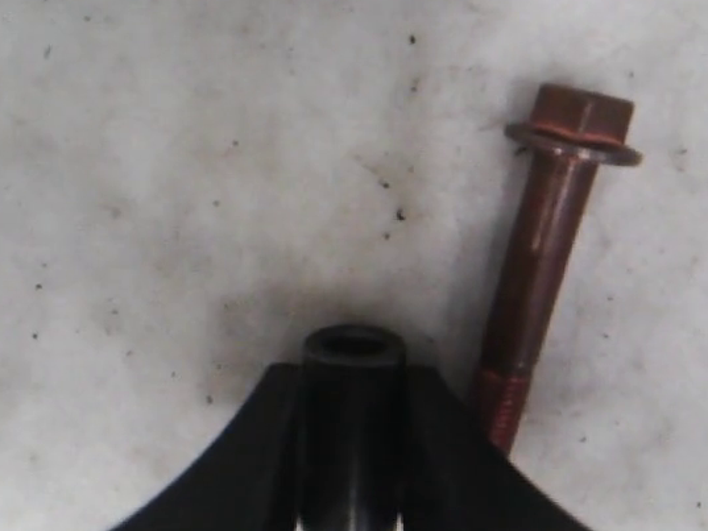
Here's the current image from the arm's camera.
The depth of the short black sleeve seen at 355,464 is 0.10 m.
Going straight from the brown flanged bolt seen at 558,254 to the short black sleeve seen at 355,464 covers 0.05 m.
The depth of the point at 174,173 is 0.11 m.
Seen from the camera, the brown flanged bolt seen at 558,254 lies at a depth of 0.10 m.
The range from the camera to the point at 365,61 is 0.11 m.
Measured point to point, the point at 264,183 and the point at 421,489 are 0.06 m apart.
